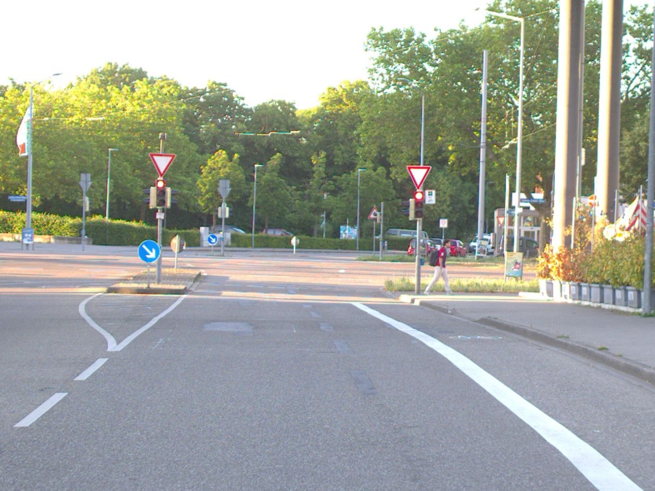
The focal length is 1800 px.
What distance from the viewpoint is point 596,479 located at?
35.3 ft

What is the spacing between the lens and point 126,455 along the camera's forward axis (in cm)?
1183

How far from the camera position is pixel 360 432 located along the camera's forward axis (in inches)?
520

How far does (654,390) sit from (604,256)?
80.0 feet

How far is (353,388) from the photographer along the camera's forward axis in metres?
17.0

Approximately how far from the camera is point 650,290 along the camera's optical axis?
36106 millimetres

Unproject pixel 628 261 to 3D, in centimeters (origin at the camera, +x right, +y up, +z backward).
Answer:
(635, -34, -3787)

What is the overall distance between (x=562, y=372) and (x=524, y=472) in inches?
323

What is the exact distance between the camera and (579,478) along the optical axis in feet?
35.5

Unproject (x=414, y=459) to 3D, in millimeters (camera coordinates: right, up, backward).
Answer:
(563, -1385, -11703)

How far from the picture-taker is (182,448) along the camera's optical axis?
12341mm

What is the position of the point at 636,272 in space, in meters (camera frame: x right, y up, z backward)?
(6.49, -0.57, -37.65)

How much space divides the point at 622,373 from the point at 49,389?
20.2 ft

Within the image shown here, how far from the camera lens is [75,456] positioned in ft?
38.7

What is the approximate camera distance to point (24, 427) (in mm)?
13521

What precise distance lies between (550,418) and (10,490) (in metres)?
5.45
